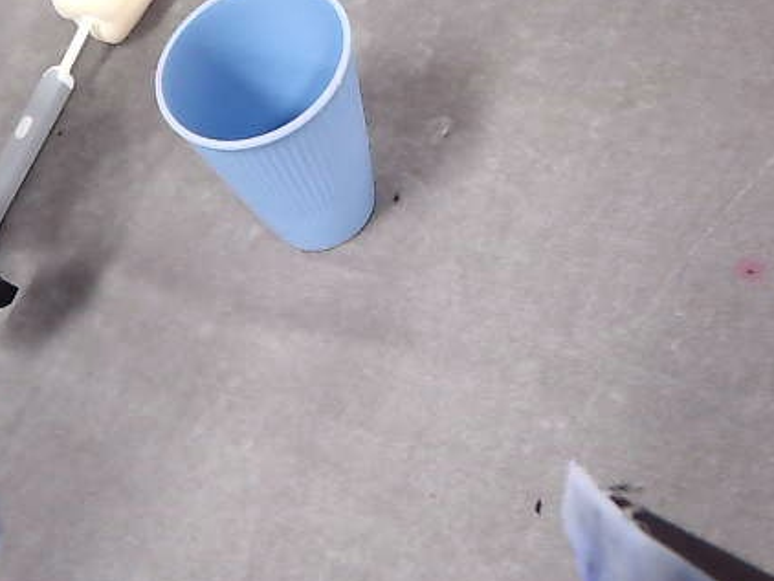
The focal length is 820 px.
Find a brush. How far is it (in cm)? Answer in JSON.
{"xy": [30, 131], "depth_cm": 48.8}
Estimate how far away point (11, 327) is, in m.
0.452
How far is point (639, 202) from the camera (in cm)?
37.0
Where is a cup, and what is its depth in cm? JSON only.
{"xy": [276, 105], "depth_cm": 40.3}
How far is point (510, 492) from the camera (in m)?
0.341
